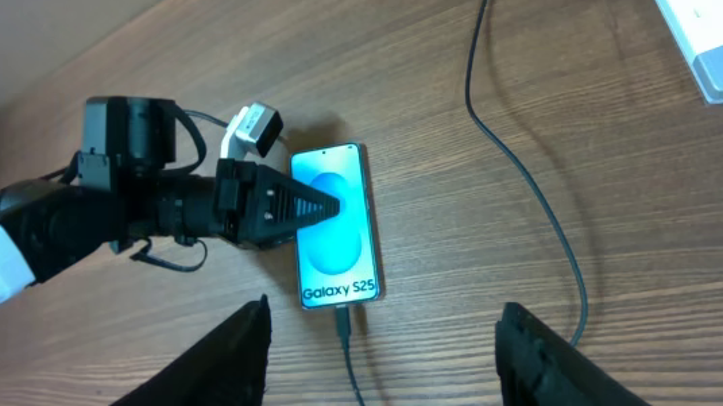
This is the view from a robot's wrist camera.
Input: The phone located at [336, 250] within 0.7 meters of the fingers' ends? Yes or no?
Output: yes
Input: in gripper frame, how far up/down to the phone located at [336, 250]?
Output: 0.162 meters down
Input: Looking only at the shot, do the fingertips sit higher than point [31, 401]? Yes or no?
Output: yes
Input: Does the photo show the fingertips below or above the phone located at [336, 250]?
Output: below
